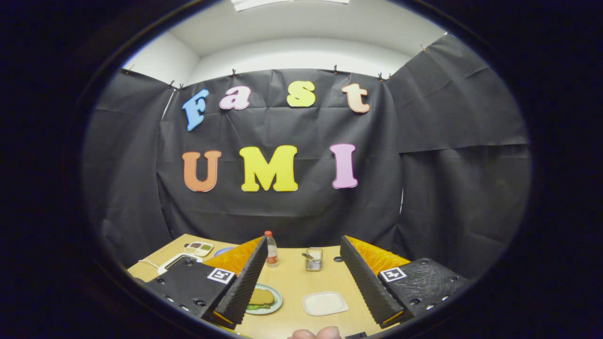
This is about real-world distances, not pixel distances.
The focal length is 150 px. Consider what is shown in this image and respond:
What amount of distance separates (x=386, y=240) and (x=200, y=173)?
4.587 feet

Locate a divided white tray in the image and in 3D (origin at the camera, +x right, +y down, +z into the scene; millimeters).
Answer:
(198, 248), at (-620, 505, 591)

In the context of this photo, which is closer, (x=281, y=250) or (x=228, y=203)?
(x=281, y=250)

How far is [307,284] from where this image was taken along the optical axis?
17.59 inches

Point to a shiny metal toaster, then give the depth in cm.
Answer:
(313,260), 56.1 cm

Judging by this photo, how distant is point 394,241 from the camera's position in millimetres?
845

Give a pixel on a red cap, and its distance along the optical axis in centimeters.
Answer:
(268, 233), 58.0 centimeters

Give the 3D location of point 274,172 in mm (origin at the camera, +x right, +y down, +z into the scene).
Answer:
(-192, -1, 912)

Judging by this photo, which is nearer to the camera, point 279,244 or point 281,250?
point 281,250

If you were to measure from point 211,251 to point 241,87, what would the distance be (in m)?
1.258

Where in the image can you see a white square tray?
(325, 303)

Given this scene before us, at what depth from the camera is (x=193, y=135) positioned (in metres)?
0.840

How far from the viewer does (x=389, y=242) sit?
85.0 centimetres

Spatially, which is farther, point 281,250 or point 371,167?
point 371,167

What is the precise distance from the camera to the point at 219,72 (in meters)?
0.840

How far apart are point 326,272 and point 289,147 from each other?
811 mm

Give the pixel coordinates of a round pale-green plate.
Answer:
(276,306)

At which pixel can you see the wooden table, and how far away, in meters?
[294, 282], 0.461 meters

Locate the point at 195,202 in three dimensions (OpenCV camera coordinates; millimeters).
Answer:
(-770, 240, 827)

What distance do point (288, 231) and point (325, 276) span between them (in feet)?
1.498

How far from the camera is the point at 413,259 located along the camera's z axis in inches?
23.56

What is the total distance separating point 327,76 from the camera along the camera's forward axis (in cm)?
90.1

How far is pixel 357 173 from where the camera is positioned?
91.2 centimetres
